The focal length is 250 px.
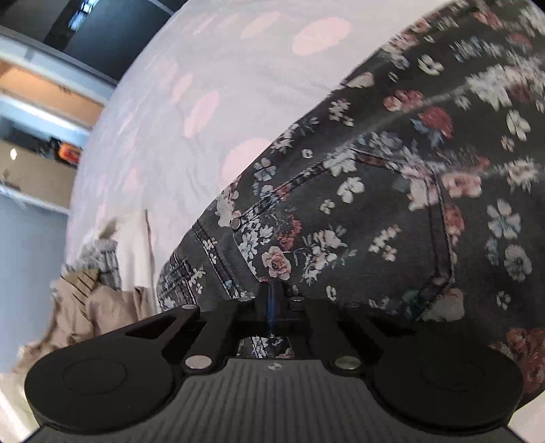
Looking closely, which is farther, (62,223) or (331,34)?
(62,223)

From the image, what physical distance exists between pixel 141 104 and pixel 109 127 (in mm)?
263

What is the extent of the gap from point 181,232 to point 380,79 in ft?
0.662

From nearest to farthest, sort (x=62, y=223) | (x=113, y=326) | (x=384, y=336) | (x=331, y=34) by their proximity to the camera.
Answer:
1. (x=384, y=336)
2. (x=331, y=34)
3. (x=113, y=326)
4. (x=62, y=223)

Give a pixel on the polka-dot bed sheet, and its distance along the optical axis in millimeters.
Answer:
(211, 102), 250 millimeters

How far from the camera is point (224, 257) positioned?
7.14 inches

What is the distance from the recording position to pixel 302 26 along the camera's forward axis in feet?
0.655

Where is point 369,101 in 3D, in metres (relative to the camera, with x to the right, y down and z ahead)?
(0.062, -0.085, 0.140)

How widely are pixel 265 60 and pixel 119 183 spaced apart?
0.312 meters

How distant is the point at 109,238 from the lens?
0.281 metres

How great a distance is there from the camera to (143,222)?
270mm

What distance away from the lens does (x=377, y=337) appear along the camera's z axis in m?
0.070

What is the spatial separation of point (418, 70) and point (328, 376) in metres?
0.178

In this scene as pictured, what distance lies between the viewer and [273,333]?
0.322 ft

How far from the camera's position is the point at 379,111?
13.5cm

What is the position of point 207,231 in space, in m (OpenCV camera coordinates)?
(-0.051, -0.002, 0.196)

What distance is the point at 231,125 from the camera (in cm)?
21.5

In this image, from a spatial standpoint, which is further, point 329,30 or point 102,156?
point 102,156
